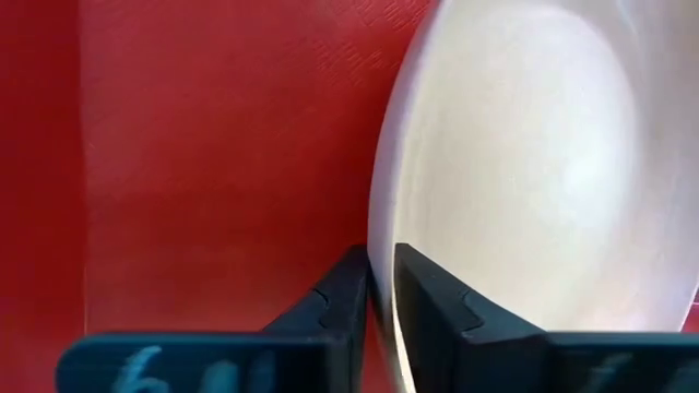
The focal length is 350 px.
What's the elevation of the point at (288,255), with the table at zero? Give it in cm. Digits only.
0.0
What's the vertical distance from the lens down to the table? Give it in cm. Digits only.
12.0
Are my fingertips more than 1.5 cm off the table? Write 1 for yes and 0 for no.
1.
